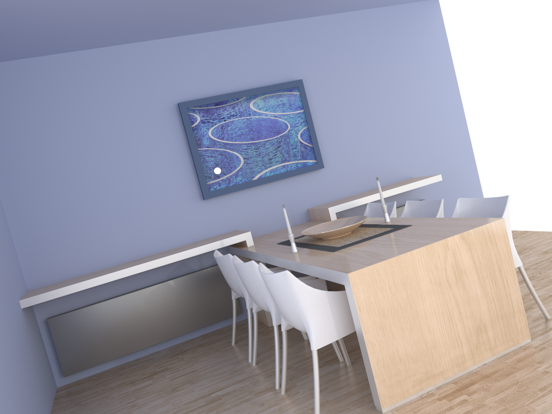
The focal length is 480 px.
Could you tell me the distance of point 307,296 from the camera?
7.85 feet

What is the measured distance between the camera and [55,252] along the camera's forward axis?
157 inches

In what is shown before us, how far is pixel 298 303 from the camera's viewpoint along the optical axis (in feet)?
7.89

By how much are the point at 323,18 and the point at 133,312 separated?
3.40 m

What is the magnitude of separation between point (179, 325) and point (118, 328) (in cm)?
51

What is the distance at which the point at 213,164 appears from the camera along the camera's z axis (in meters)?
4.39

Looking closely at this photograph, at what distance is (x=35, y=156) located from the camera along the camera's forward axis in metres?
3.95

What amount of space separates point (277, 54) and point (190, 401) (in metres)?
3.25

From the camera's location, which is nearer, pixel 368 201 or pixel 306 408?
pixel 306 408

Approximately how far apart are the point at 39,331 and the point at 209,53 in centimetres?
283

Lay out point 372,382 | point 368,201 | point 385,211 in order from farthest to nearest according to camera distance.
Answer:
1. point 368,201
2. point 385,211
3. point 372,382

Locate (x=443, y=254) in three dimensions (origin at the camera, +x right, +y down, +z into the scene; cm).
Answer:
(87, 25, 249)

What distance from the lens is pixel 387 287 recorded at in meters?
2.37

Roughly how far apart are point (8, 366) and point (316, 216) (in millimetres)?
2829

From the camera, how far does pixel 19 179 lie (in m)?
3.91

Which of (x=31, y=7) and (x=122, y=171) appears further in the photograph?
(x=122, y=171)

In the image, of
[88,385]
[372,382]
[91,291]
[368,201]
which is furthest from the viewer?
[368,201]

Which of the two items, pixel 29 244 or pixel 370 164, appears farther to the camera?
pixel 370 164

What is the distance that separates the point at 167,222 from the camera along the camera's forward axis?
431 cm

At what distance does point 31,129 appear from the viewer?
13.0 ft

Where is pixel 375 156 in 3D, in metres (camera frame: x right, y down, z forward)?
(1.05, -0.54, 5.05)

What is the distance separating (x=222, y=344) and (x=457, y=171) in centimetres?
327

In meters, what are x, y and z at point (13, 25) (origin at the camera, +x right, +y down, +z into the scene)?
(-1.79, -1.24, 3.27)
